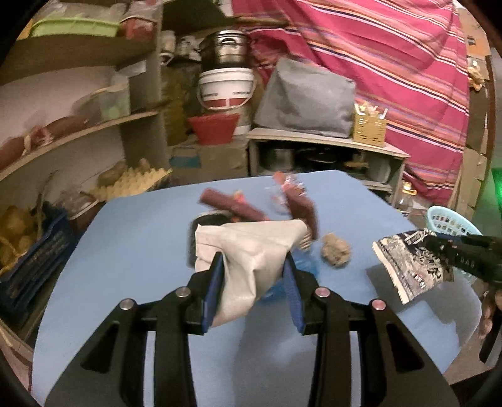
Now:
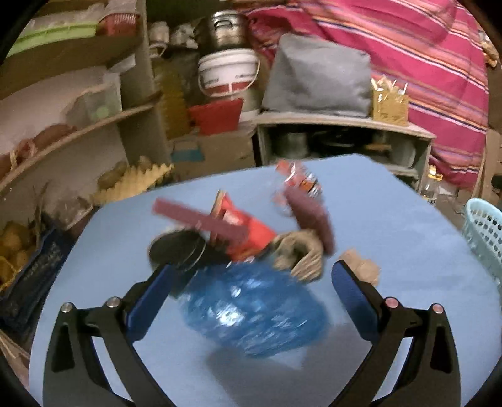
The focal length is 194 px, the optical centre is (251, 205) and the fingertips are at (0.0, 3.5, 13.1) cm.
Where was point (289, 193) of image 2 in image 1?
[287, 192]
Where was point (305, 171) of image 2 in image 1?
[295, 180]
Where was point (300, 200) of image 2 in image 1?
[295, 197]
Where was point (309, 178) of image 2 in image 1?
[299, 185]
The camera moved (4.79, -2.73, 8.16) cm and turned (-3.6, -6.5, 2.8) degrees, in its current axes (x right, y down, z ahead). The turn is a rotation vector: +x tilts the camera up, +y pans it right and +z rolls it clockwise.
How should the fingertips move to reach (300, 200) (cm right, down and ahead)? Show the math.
Match in image 1: (295, 197)
Lens distortion: too large to triangulate
Estimated depth ≈ 18.2 cm
Right of the camera = (x − centre x) × depth ÷ focal length = (300 − 251) × 18.2 ÷ 194 = 4.6 cm
Down from the camera = (y − centre y) × depth ÷ focal length = (200 − 205) × 18.2 ÷ 194 = -0.5 cm
From the fingertips = (right, down, depth) − fingertips = (4.6, -0.5, 18.2) − (0.0, 3.5, 13.1) = (4.6, -4.0, 5.1) cm
If I closed now, would that point be between the fingertips? no
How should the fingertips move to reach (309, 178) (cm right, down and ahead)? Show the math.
Match in image 1: (299, 185)
Lens distortion: small
With the camera's turn undone = (299, 185) rotated by (3.6, 6.5, -2.8) degrees = (322, 169)
Parallax in x = 322 − 309 = 13 px
Pixels from centre = 322 − 251 = 71 px
Depth = (focal length × move right − pixels from centre × move ahead) ÷ parallax = (194 × 4.79 − 71 × 8.16) ÷ 13 = (929.26 − 579.36) ÷ 13 = 349.9 ÷ 13 = 26.9 cm
Right of the camera ≈ 8.5 cm
Down from the camera ≈ -3.9 cm
From the fingertips = (right, down, depth) − fingertips = (8.5, -3.9, 26.9) − (0.0, 3.5, 13.1) = (8.5, -7.4, 13.8) cm
If I closed now, would that point be between the fingertips? no
